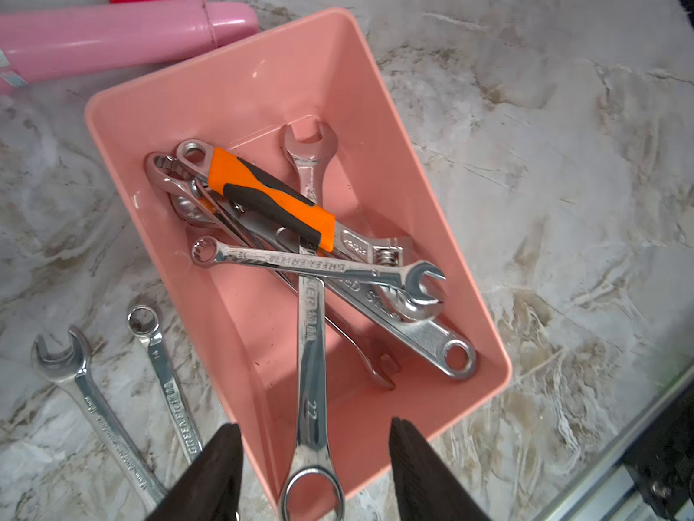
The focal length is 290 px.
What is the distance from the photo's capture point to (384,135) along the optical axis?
0.190 meters

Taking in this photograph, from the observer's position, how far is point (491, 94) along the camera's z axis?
0.993 feet

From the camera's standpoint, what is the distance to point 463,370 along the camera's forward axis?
0.198 meters

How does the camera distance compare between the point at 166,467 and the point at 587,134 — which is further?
the point at 587,134

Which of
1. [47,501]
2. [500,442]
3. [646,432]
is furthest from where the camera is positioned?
[646,432]

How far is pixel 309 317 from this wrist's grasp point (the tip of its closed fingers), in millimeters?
90

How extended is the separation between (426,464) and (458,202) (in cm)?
24.6

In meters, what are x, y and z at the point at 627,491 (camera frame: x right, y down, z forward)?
(0.273, 0.212, 0.309)

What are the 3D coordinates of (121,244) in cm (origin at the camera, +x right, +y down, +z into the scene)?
(-16.9, -1.1, 20.2)

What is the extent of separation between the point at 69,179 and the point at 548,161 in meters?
0.418

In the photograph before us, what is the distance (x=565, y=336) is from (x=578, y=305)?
0.032 m

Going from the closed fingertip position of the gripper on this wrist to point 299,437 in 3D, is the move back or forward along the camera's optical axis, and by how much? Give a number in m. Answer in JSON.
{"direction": "forward", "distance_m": 0.061}

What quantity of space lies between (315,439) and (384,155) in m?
0.166

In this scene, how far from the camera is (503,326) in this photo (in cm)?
28.7

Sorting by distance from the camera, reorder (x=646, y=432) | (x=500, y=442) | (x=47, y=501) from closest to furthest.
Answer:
(x=47, y=501)
(x=500, y=442)
(x=646, y=432)

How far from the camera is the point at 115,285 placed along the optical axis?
0.653 feet

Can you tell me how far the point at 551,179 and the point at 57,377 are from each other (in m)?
0.448

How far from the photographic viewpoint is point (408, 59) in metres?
0.281

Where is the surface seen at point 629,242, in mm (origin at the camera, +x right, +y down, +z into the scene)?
(289, -16, 336)

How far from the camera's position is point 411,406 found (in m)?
0.198

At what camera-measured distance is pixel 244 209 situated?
0.189m

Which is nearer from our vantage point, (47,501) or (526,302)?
(47,501)

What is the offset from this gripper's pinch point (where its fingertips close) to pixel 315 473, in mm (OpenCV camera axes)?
(-7, 49, 53)

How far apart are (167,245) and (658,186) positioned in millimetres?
479

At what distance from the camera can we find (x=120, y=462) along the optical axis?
0.189 meters

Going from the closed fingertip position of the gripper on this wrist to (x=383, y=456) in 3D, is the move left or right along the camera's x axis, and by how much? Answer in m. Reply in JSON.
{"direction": "right", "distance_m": 0.030}
